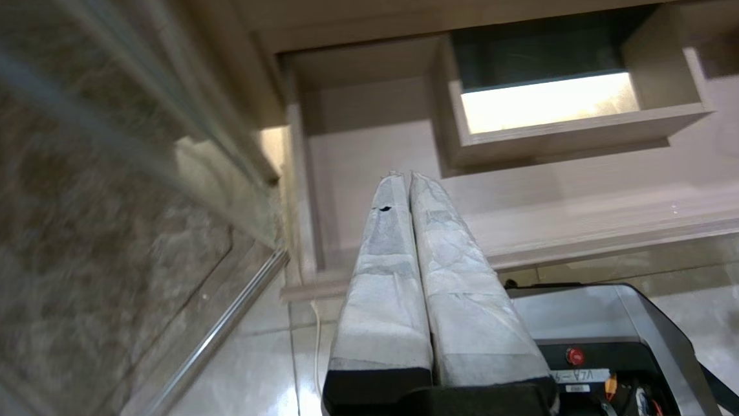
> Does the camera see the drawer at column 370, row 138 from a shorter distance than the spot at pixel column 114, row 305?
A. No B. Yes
B.
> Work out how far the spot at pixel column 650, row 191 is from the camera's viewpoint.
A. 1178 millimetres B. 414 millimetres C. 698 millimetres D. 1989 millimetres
C.
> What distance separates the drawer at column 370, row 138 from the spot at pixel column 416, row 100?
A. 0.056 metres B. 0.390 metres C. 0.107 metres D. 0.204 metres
C.
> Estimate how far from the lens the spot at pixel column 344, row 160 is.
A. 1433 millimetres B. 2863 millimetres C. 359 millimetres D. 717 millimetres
D.
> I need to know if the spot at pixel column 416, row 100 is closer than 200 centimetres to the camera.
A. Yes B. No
A.
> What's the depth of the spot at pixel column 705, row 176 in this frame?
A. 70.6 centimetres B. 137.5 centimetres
A.
